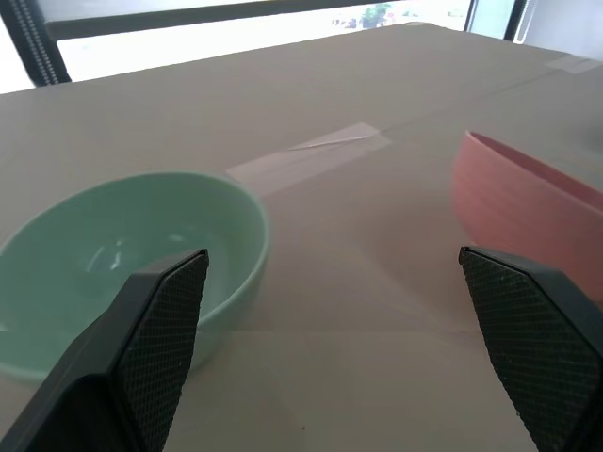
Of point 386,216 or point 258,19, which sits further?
point 258,19

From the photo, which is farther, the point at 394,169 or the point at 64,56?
the point at 64,56

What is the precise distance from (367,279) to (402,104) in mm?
318

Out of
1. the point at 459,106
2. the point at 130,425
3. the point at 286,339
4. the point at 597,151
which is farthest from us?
the point at 459,106

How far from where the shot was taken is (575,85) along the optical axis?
0.538m

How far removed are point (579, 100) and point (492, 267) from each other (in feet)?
1.792

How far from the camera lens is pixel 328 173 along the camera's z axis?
34.1 centimetres

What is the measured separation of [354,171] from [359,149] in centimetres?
4.6

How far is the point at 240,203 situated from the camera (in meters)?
0.212

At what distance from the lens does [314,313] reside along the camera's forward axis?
0.217 meters

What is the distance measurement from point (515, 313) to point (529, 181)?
0.412ft

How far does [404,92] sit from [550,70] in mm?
289

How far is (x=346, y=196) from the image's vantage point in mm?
312

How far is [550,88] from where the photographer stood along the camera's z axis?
0.528 metres

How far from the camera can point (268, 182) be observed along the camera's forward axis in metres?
0.332

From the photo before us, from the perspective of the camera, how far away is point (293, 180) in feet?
1.095

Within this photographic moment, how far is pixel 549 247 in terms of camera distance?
0.176 meters

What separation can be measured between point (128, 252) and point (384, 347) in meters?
0.162

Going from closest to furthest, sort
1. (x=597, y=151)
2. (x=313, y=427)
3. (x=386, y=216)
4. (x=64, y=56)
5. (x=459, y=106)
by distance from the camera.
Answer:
(x=313, y=427) → (x=386, y=216) → (x=597, y=151) → (x=459, y=106) → (x=64, y=56)

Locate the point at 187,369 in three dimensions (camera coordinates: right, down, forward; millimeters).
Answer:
(-27, 34, 88)

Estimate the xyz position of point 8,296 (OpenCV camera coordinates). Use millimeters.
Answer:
(-134, 32, 168)

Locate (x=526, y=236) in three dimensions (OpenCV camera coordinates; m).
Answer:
(0.113, 0.005, 0.185)

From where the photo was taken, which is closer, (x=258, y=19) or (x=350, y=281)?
(x=350, y=281)
